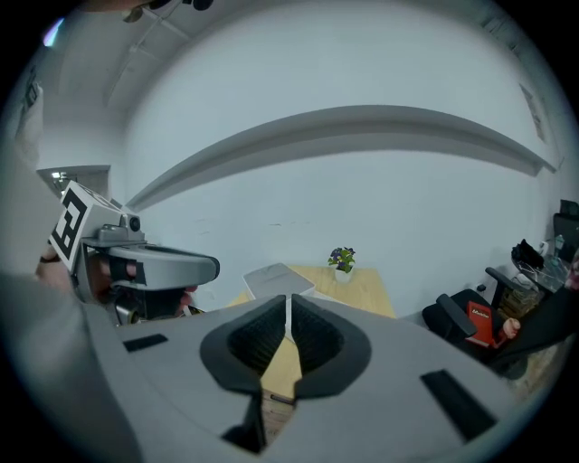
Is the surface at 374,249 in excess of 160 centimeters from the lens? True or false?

False.

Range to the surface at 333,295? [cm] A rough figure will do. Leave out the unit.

49

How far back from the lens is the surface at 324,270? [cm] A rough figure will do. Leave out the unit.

68

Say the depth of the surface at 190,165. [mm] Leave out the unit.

796

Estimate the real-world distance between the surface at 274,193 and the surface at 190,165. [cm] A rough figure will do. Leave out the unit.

68

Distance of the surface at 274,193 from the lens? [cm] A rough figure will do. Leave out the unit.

74

